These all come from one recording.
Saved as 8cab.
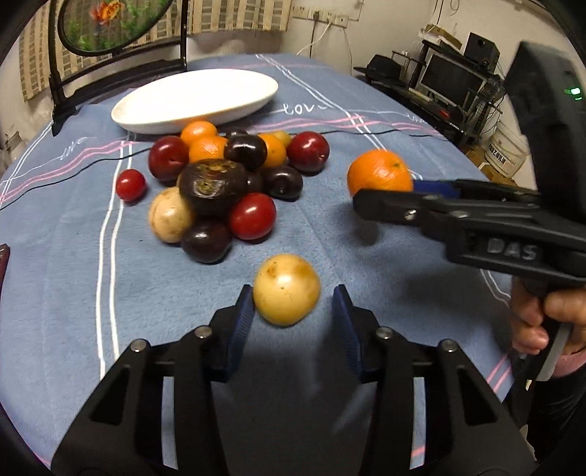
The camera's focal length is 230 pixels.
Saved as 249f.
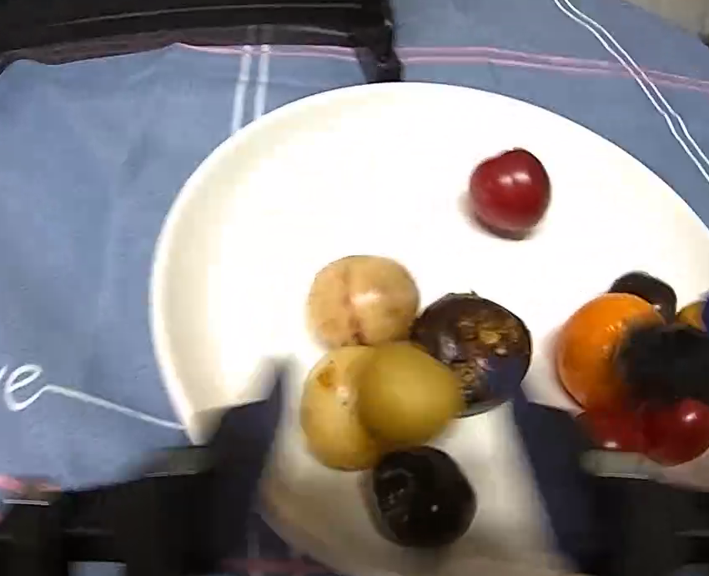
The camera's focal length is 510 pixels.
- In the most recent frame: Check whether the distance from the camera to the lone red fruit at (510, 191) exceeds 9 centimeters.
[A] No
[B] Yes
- [B]
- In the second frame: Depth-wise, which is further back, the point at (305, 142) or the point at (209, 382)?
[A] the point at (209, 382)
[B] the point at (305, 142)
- [B]
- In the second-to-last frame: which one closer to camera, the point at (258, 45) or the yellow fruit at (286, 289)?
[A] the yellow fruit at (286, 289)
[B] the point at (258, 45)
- [A]
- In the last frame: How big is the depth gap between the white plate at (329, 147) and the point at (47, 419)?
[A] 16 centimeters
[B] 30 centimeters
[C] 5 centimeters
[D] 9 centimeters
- [D]
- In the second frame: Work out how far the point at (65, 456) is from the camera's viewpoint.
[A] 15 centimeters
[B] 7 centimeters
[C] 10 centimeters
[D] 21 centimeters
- [A]
